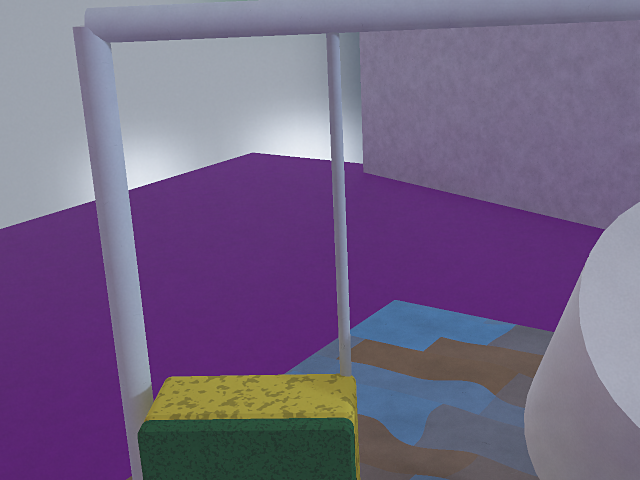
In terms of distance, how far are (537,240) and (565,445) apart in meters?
3.882

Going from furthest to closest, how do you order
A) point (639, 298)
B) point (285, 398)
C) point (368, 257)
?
point (368, 257) > point (285, 398) > point (639, 298)

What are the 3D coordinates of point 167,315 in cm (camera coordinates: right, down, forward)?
(-61.9, 30.6, 331.3)

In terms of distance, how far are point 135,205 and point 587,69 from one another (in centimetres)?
271.7

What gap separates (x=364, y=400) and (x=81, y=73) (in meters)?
0.540

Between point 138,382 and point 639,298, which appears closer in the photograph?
point 639,298

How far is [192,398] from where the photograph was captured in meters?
0.255

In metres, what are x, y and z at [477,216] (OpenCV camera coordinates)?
(0.860, -0.128, 4.455)

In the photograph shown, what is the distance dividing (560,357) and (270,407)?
0.089m

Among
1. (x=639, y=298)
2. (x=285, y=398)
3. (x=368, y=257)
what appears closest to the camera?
(x=639, y=298)

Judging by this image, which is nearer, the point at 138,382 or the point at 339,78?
the point at 339,78

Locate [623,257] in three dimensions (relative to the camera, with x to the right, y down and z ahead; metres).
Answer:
(0.086, 0.005, 0.231)

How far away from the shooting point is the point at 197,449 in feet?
0.788

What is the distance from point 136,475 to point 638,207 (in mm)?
183

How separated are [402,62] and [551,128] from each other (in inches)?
46.04

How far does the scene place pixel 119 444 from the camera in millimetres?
2391

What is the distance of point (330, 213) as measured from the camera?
4.644 m

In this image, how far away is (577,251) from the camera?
3833 millimetres

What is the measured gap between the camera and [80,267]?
12.913ft

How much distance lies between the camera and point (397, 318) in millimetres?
901

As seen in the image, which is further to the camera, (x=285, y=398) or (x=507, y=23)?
(x=285, y=398)

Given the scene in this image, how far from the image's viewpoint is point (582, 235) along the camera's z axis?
4.058 meters

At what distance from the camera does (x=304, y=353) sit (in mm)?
2918
